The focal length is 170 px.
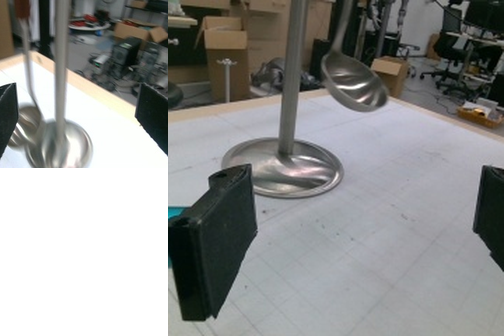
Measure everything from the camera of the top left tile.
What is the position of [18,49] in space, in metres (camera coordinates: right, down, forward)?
(-0.925, -0.496, 2.234)

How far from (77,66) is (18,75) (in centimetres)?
156.0

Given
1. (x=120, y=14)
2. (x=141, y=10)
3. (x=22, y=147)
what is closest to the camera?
(x=22, y=147)

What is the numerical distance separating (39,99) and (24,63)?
0.770 ft

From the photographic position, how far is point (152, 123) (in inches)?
3.66

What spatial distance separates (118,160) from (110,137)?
5.8cm

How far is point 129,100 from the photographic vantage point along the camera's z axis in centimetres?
165.7

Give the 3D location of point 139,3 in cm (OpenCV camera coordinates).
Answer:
(90.8, -134.5, 292.7)

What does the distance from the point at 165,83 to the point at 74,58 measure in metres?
1.118

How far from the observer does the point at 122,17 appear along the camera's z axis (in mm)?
3263

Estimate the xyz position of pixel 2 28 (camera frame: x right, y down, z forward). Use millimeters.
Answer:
(-957, -656, 1834)

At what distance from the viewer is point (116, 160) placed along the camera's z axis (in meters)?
0.352

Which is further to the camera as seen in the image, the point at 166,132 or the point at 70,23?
the point at 70,23

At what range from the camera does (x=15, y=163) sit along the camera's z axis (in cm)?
31.1

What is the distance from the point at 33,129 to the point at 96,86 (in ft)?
0.905

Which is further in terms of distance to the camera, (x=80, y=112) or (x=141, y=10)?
(x=141, y=10)

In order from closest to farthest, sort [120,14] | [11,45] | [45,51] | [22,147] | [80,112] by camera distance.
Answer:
[22,147] → [80,112] → [45,51] → [11,45] → [120,14]

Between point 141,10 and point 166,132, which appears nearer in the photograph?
point 166,132

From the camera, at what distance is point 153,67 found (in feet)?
5.610

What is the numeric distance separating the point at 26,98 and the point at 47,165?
0.222 metres

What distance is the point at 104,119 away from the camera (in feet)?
1.455

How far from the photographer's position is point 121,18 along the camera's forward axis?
3287 millimetres

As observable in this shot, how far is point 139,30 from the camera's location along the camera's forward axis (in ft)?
8.077
